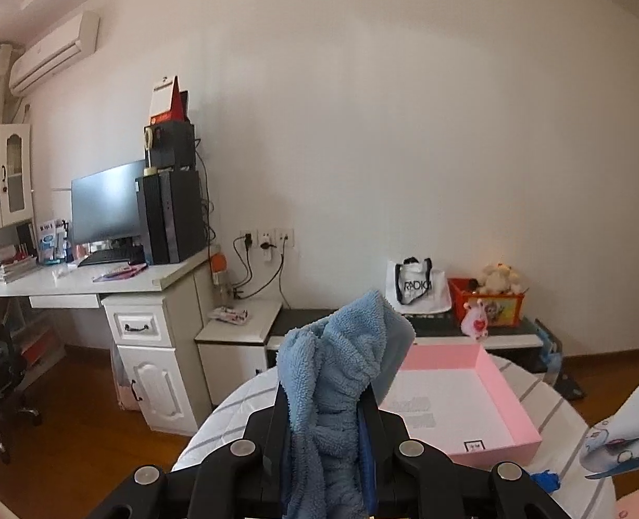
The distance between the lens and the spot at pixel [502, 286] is 1.4 m.
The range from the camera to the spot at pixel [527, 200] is 1.6 m.
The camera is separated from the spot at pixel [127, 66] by 1.5 m.
